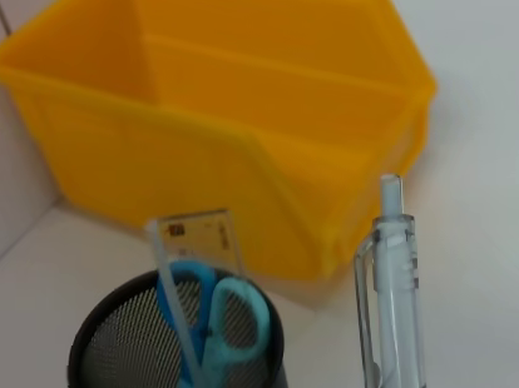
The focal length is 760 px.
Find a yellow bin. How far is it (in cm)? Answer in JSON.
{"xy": [184, 83], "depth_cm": 53.4}
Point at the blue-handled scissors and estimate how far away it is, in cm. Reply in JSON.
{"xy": [216, 354], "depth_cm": 30.5}
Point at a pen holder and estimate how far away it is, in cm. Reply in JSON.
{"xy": [124, 367], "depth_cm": 32.9}
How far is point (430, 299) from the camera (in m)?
0.412
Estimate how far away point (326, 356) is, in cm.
39.8
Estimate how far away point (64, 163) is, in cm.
46.9
